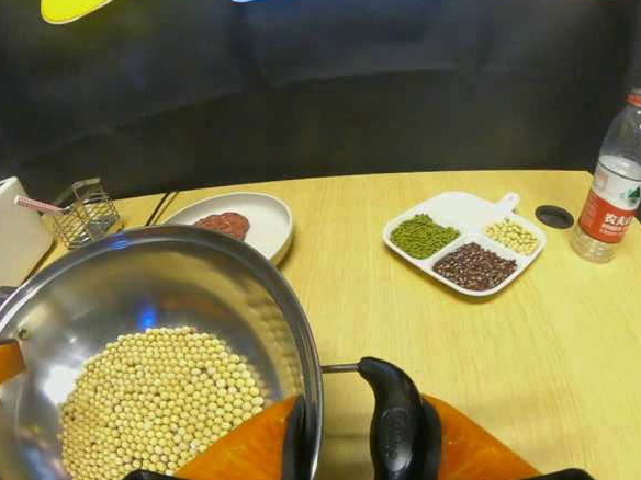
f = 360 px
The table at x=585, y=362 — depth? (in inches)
It's 8.9 in away.
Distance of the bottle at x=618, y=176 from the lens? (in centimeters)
Somewhere near 25.0 cm.
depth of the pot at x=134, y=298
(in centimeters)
23.9 cm.
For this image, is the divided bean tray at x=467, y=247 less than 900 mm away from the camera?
Yes.
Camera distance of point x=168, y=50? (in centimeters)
That's 47.0 cm.
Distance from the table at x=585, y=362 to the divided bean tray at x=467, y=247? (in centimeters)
Around 19.2 cm.
